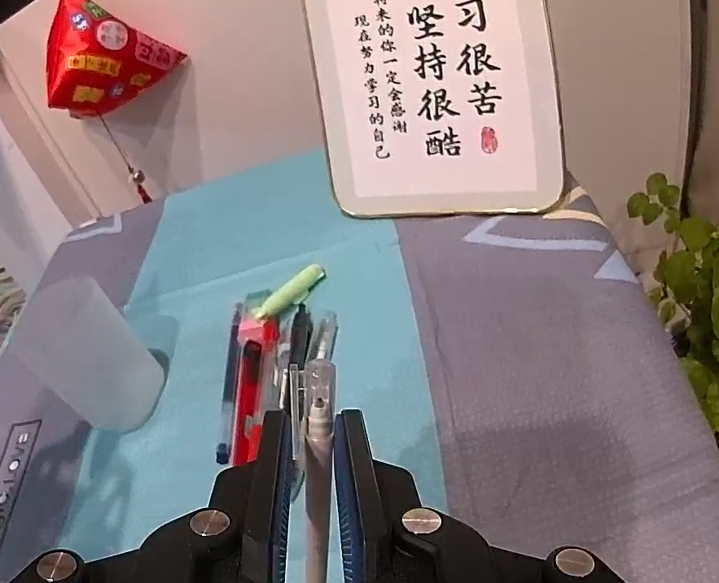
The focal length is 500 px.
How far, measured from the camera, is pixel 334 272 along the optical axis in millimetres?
385

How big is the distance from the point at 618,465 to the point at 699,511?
53mm

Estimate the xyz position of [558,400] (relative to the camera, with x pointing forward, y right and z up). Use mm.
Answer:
(261, 112, -60)

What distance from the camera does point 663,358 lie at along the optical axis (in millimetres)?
256

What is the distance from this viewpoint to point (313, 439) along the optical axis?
0.388 ft

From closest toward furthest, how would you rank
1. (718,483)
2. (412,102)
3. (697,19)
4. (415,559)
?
1. (415,559)
2. (718,483)
3. (412,102)
4. (697,19)

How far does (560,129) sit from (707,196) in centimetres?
73.0

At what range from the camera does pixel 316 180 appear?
49.0cm

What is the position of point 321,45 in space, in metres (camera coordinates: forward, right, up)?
(0.377, -0.028, 0.202)

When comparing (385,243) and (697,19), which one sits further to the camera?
(697,19)

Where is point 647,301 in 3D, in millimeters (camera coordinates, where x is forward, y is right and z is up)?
(289, 188, -6)

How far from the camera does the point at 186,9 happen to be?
585 millimetres

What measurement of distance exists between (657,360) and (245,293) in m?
0.304

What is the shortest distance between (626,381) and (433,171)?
21.7 cm

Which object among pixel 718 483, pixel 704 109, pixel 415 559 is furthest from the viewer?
pixel 704 109

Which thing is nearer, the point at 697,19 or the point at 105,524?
the point at 105,524

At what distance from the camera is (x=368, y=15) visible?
35.4 centimetres

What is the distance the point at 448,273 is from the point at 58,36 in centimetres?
57.9

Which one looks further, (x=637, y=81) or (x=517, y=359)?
(x=637, y=81)

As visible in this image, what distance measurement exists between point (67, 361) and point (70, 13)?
523 millimetres

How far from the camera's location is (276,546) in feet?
0.242

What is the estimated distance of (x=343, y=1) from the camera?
13.97 inches

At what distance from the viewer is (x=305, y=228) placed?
0.437 m
